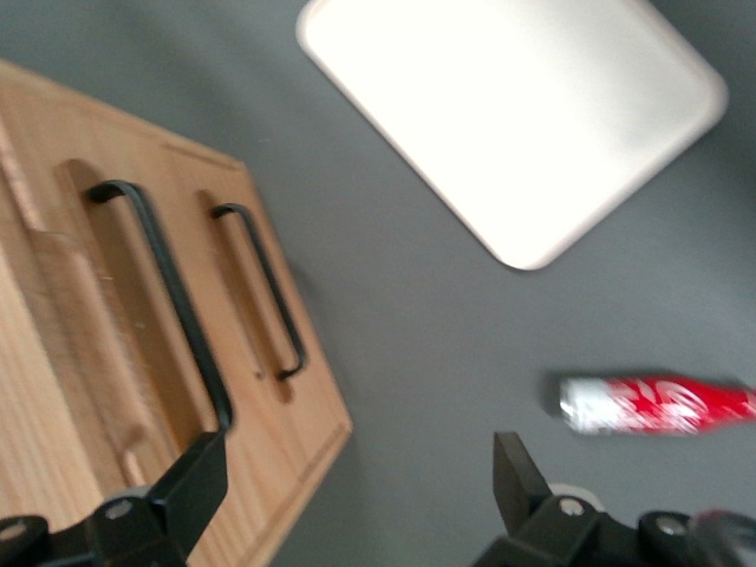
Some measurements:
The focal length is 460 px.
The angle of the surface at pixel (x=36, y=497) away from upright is 88°.
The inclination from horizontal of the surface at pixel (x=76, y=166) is 89°.
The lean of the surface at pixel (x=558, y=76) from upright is 89°.
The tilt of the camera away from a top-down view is 13°.
